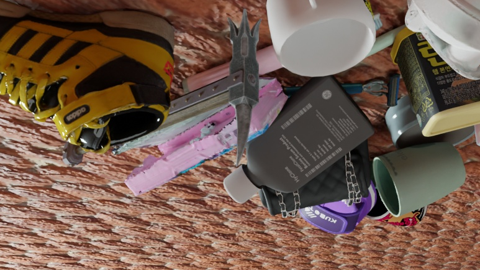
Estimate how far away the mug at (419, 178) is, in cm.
78.1
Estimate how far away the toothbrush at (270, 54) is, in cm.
59.6
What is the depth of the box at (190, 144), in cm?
65.6
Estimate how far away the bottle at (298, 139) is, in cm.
64.2
